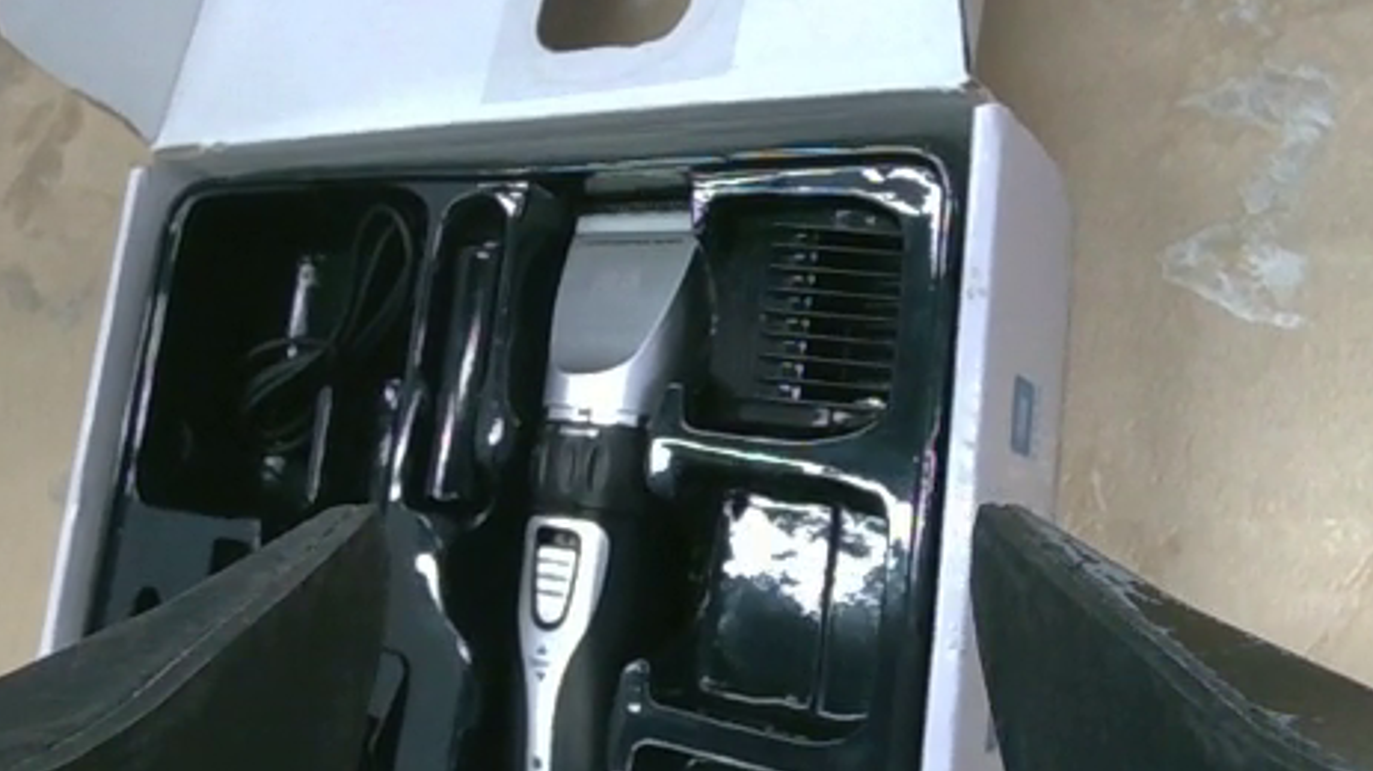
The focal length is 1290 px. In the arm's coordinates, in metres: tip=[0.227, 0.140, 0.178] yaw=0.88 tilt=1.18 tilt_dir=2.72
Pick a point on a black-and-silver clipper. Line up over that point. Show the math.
Black-and-silver clipper: at (597, 567)
Going straight down, the gripper lands at: (1088, 621)
Gap right in the image ~ -0.094 m
Gap up in the image ~ 0.012 m
Image right, in the arm's axes = (cos(yaw), sin(yaw)) = (cos(0.88), sin(0.88)) = (0.637, 0.771)
Image up, in the arm's axes = (-sin(yaw), cos(yaw)) = (-0.771, 0.637)
Move = gap right * image right + gap up * image up = -0.094 * (0.637, 0.771) + 0.012 * (-0.771, 0.637) = (-0.069, -0.065) m
Target = tip + move = (0.227, 0.140) + (-0.069, -0.065) = (0.158, 0.075) m
Distance to move = sqrt((-0.069)**2 + (-0.065)**2) = 0.095 m
Lined up before the move (within 0.02 m)? 0.095 >= 0.02, so no
